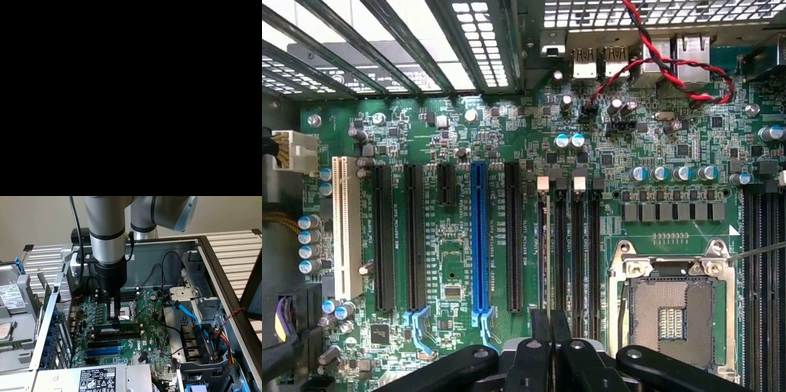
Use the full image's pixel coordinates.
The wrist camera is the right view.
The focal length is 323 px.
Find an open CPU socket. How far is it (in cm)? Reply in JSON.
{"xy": [672, 316], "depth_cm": 19.6}
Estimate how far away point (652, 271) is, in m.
0.195
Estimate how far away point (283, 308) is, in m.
0.177
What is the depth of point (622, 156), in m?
0.197
